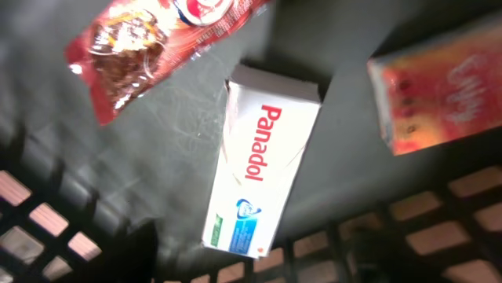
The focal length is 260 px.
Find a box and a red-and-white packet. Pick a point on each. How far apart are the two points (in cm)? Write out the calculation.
Box: pixel (274, 103), depth ≈ 13.4 cm
Red-and-white packet: pixel (145, 35), depth ≈ 12.8 cm
Difference across the image ≈ 7.4 cm
Depth difference = 13.4 − 12.8 = 0.6 cm
Distance = √(difference across the image² + depth difference²) = √(7.4² + 0.6²) = 7.4 cm
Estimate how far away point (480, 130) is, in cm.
12.5
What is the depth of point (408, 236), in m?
0.147
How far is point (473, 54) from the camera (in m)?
0.109
